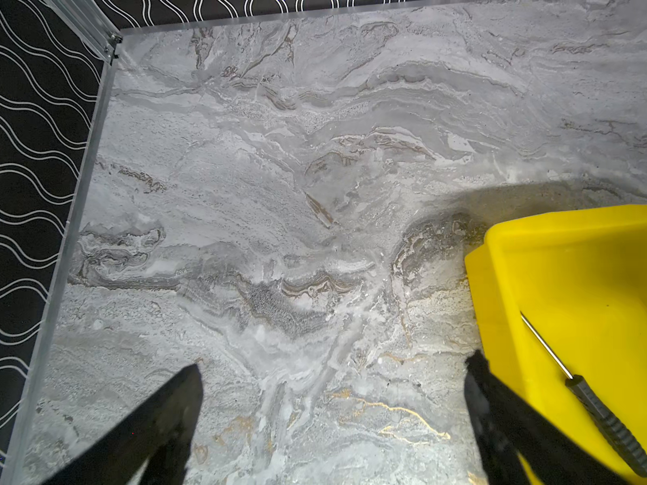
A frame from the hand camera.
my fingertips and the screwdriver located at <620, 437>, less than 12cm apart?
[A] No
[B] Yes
A
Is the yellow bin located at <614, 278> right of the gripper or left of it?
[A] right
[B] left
A
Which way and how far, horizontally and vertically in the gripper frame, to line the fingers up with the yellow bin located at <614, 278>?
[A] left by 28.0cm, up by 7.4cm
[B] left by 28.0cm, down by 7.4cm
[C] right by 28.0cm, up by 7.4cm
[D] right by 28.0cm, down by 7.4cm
D
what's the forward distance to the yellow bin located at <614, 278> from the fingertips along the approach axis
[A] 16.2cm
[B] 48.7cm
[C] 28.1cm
A
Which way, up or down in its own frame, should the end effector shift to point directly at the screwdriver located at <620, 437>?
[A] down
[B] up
A
